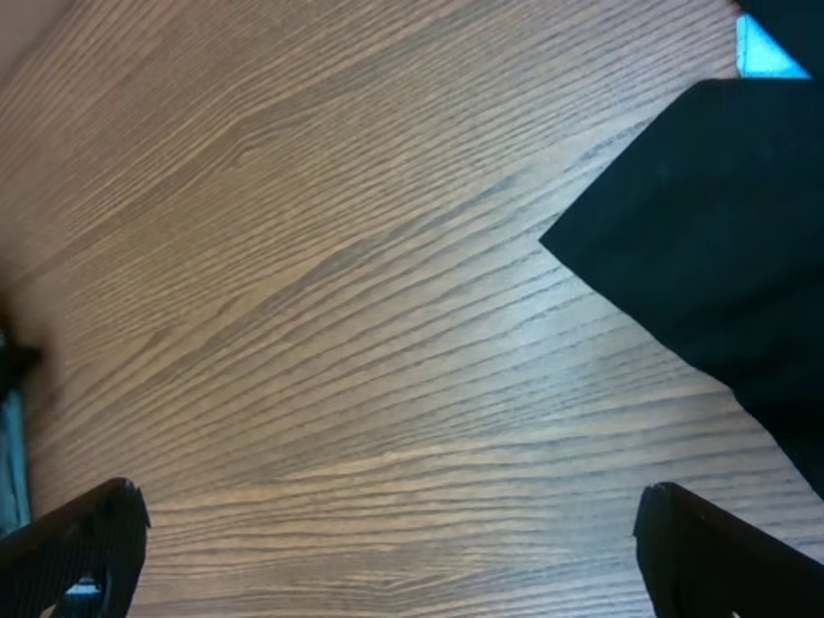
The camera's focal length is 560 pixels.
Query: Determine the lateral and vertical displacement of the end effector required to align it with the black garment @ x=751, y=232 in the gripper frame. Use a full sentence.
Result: For a straight-on approach to the black garment @ x=751, y=232, shift the end effector 5.6 inches to the right and 0.3 inches up.
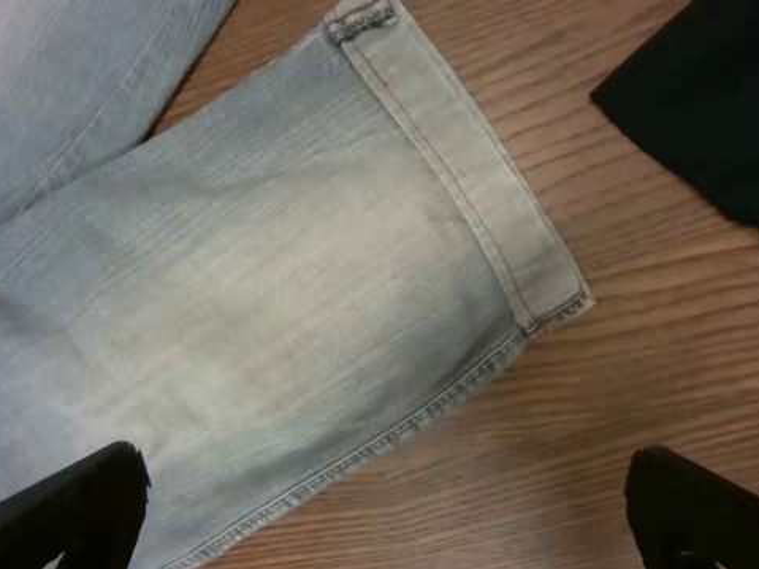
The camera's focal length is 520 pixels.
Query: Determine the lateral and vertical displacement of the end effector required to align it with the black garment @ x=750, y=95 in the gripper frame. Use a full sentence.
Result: For a straight-on approach to the black garment @ x=750, y=95, shift the end effector 6.4 inches to the right and 2.1 inches up.
